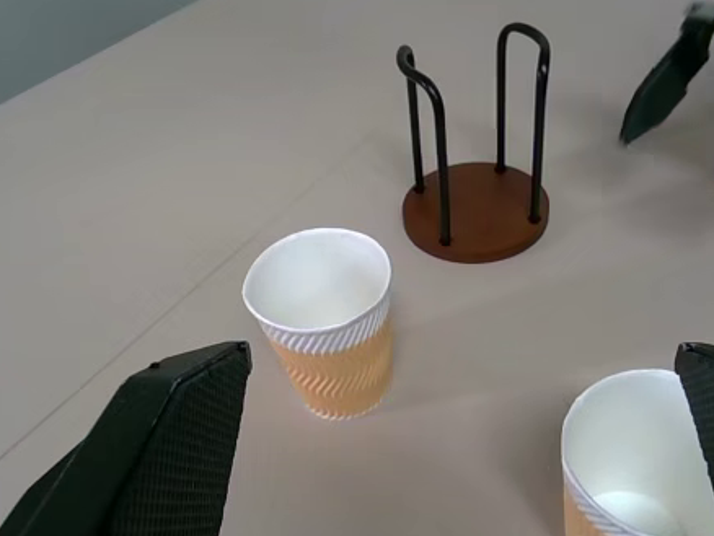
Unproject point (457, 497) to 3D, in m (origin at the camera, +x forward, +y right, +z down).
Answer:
(0.312, 0.050, 0.115)

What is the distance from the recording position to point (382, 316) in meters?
0.313

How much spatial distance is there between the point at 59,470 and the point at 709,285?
40.0cm

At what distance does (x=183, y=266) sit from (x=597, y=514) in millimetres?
344

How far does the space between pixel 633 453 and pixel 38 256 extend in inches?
17.59

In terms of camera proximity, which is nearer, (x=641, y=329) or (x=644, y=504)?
(x=644, y=504)

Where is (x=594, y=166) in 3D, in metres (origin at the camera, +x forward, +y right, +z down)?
(0.480, 0.178, -0.076)

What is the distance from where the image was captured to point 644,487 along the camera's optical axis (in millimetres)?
269

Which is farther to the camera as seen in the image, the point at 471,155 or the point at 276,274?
the point at 471,155

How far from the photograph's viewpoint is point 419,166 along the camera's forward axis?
470mm

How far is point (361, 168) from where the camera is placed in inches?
20.58

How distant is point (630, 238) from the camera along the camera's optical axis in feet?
1.379

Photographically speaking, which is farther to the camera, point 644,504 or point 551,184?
point 551,184

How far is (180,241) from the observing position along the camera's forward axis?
19.40 inches

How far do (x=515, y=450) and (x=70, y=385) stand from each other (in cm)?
27.4

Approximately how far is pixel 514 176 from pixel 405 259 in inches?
4.36

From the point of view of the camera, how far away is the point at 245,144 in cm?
58.0

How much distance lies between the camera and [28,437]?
1.255ft

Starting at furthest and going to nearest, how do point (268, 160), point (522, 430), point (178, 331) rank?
point (268, 160), point (178, 331), point (522, 430)

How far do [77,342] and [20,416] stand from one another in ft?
0.192

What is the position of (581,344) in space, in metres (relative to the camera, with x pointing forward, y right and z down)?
(0.366, 0.130, 0.045)

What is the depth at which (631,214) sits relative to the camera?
437 mm

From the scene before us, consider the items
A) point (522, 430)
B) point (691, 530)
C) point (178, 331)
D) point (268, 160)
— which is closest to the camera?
point (691, 530)
